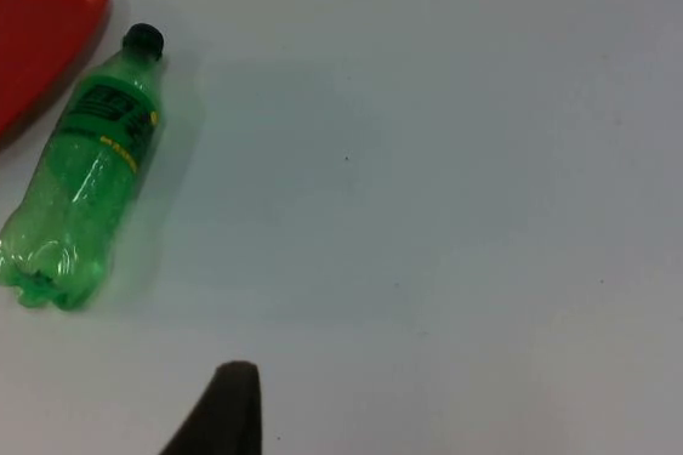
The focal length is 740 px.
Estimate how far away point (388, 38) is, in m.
0.623
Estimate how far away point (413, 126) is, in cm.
55.3
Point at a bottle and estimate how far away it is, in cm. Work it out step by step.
Pixel: (53, 245)
Edge pixels: (47, 144), (134, 189)
Span in the image = sqrt((134 - 47)^2 + (189 - 144)^2) = 98 px
Physical span ≈ 6.2 cm
Distance from the camera = focal length * physical span / span in the image = 740 * 6.2 / 98 = 46.8 cm
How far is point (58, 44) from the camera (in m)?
0.601
